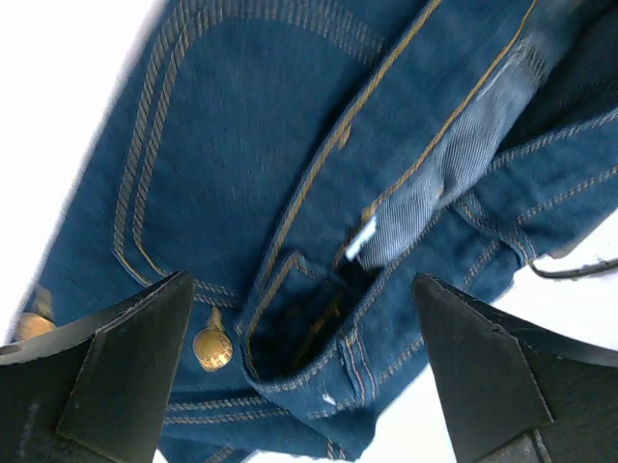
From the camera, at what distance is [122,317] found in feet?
0.32

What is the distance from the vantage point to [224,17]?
12.4 cm

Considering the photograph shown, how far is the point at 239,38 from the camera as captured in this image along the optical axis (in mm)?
128

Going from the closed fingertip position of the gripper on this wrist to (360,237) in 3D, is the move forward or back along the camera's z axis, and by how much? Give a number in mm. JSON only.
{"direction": "forward", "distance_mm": 26}

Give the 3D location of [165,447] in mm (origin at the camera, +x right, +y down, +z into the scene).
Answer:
(-78, 115, 202)

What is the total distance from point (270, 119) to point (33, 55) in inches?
3.67

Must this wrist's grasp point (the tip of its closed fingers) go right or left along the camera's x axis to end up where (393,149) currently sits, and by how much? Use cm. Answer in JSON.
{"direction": "right", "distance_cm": 3.7}

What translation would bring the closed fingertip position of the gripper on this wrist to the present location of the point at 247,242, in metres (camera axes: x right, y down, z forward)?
(-0.025, -0.016, 0.013)

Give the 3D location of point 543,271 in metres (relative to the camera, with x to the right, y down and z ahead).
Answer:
(0.159, 0.025, 0.255)

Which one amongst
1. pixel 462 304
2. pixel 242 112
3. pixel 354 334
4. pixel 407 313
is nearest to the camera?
pixel 462 304

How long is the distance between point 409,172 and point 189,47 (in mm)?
99

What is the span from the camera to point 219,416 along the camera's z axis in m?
0.18

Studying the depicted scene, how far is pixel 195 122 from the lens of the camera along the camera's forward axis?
5.36 inches

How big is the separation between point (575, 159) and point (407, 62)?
0.10m

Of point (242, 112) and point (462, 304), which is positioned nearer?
point (462, 304)

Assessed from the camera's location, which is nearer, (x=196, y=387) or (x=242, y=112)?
(x=242, y=112)

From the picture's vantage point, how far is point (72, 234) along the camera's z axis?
5.81 inches

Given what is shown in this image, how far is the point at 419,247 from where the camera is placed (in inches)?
7.80

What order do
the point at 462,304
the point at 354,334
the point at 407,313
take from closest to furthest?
the point at 462,304
the point at 354,334
the point at 407,313

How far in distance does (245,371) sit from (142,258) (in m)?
0.06

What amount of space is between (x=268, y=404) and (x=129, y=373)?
0.10 m

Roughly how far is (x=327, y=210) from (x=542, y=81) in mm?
112

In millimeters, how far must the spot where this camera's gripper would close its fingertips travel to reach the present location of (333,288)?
31

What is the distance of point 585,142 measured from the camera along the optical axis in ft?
0.54

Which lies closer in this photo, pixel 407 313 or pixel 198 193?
pixel 198 193

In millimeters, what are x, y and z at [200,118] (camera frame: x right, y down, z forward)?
(-40, -42, 136)

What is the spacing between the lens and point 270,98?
0.14m
